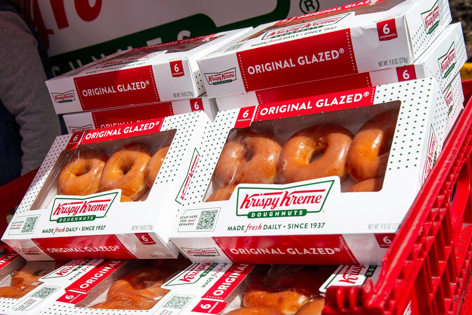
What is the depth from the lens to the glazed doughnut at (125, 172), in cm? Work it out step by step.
Edge pixels: (133, 144), (133, 201)
Real size parallel to the image plane ~ 7.4 cm
Size in the image = 201 - 144 = 57 px
Focal length ~ 990 px
Depth = focal length * real size / size in the image = 990 * 7.4 / 57 = 128.5 cm
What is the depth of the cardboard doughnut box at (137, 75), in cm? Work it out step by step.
Edge pixels: (54, 109), (251, 28)
Real size parallel to the image plane ~ 28.4 cm
Size in the image = sqrt((251 - 54)**2 + (109 - 28)**2) = 213 px
Depth = focal length * real size / size in the image = 990 * 28.4 / 213 = 132.0 cm
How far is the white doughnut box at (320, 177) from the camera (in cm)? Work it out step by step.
Edge pixels: (170, 238), (448, 99)
Real size parallel to the image plane ~ 34.0 cm
Size in the image = sqrt((448 - 170)**2 + (238 - 99)**2) = 311 px
Depth = focal length * real size / size in the image = 990 * 34.0 / 311 = 108.2 cm
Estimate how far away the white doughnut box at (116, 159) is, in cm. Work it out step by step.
Edge pixels: (1, 239), (210, 120)
Real size parallel to the image plane ~ 29.6 cm
Size in the image = sqrt((210 - 1)**2 + (239 - 120)**2) = 241 px
Depth = focal length * real size / size in the image = 990 * 29.6 / 241 = 121.6 cm
